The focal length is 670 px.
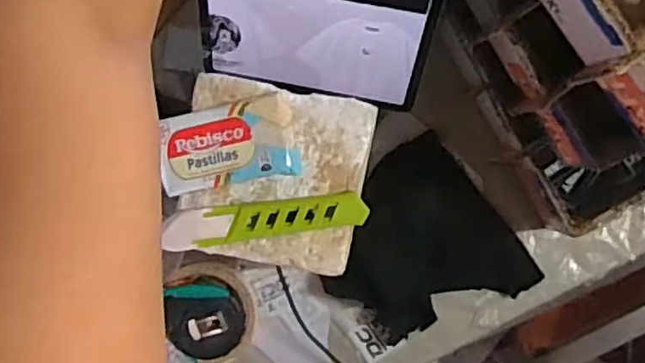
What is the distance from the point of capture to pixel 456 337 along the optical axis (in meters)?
0.617

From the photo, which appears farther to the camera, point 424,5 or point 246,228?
point 246,228

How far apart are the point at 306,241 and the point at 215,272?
0.457ft

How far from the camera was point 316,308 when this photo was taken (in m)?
0.627

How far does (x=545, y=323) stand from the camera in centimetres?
136.4

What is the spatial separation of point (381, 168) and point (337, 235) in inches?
4.36

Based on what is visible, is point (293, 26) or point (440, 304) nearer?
point (293, 26)

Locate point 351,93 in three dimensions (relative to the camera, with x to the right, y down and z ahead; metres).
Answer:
(0.021, -0.065, 0.516)

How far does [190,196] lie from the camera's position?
518mm

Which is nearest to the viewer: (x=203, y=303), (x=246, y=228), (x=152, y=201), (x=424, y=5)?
(x=152, y=201)

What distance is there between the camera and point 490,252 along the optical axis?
0.611 meters

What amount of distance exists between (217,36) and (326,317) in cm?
28.0

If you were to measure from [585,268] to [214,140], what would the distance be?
1.133 feet

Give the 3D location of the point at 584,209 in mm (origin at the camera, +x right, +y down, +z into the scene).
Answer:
(216, 24, 581)

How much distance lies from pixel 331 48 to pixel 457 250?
231 mm

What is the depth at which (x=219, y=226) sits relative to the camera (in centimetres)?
50.1

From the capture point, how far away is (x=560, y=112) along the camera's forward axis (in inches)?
18.31

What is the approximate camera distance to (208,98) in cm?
51.6

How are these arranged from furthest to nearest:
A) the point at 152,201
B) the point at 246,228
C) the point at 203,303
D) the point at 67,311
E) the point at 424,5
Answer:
the point at 203,303 > the point at 246,228 > the point at 424,5 > the point at 152,201 > the point at 67,311

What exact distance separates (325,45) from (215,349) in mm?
286

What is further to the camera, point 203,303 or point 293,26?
point 203,303

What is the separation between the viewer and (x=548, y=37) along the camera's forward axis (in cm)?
45.1

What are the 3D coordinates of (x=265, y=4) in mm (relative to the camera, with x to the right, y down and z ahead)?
(-40, -120, 464)
